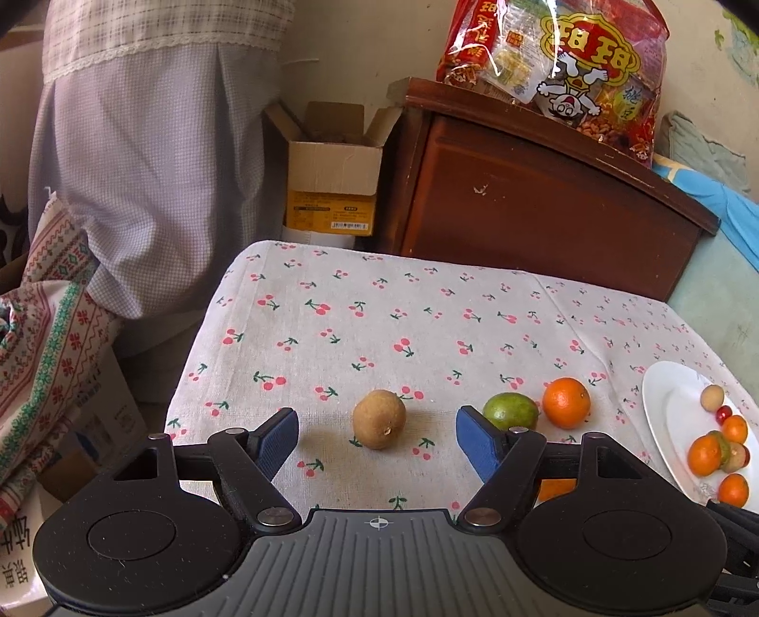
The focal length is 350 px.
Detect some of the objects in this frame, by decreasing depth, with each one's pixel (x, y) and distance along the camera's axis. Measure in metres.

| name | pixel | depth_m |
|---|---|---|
| yellow cardboard box | [333, 166] | 0.432 |
| brown wooden cabinet | [470, 178] | 0.329 |
| patterned fabric | [157, 155] | 0.306 |
| patterned fabric | [310, 330] | 0.230 |
| green lime | [505, 410] | 0.175 |

